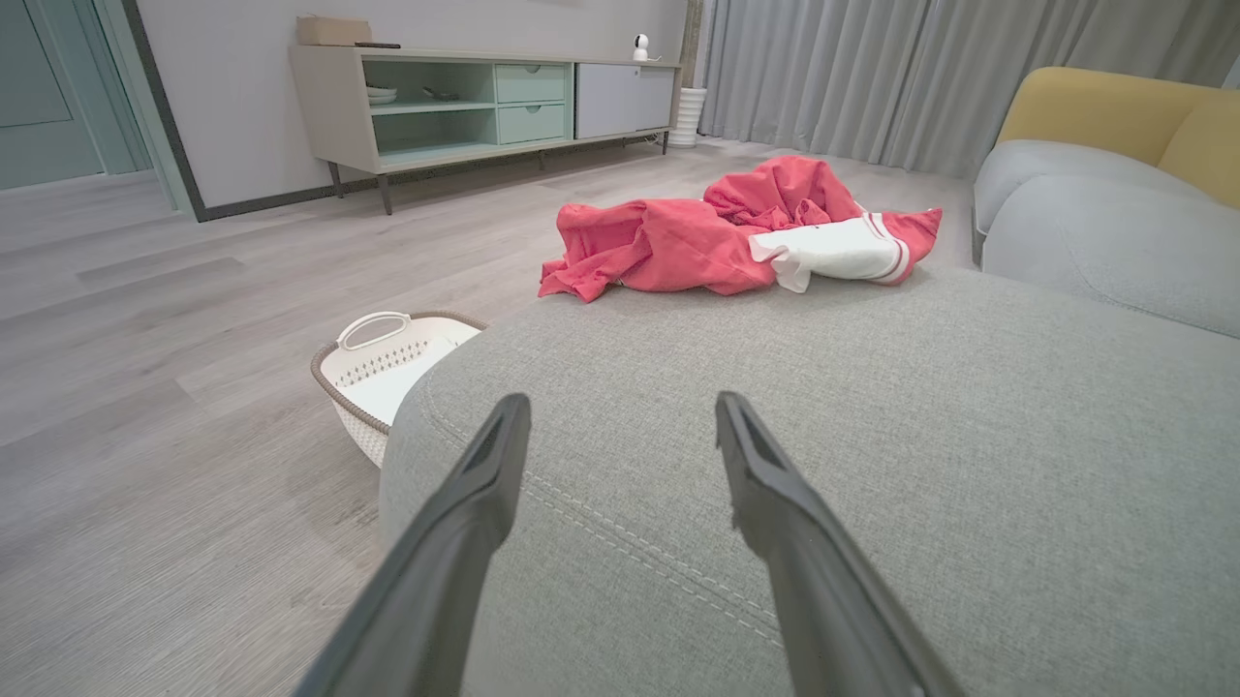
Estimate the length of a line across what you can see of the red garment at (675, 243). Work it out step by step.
True span ~ 28.9 cm
Opposite edges: (543, 273), (856, 203)
Span in the image = sqrt((856 - 543)**2 + (273 - 203)**2) = 321 px
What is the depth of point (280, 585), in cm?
52.9
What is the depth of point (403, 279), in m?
1.248
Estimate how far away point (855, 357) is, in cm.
29.3
